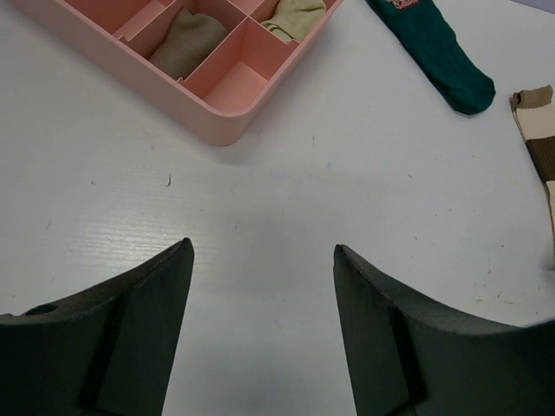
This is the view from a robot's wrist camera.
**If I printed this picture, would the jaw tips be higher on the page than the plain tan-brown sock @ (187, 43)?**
No

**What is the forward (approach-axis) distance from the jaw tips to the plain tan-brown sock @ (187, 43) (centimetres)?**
23.7 cm

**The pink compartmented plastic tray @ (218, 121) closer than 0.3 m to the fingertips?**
Yes

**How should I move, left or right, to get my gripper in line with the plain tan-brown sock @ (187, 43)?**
Left

